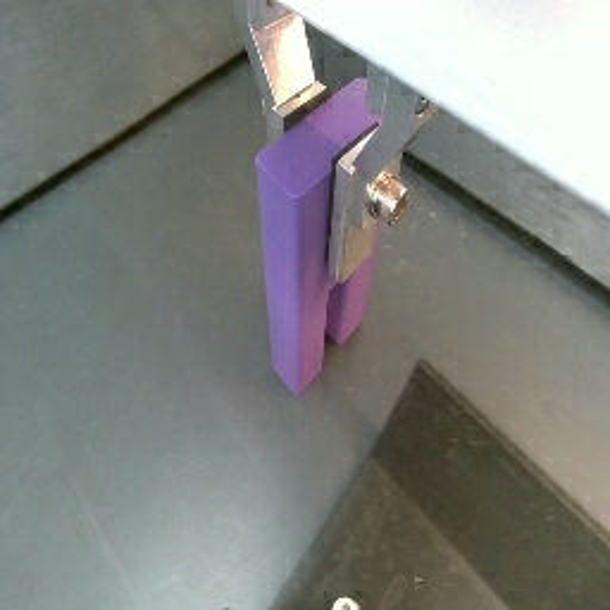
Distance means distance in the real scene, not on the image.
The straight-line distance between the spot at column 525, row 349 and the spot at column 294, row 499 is 13.9 cm.
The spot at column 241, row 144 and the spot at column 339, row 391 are 16.8 cm apart.
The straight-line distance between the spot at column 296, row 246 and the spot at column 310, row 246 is 0.7 cm.
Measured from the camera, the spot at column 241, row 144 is 28.3 cm away.
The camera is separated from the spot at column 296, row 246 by 13.4 cm.
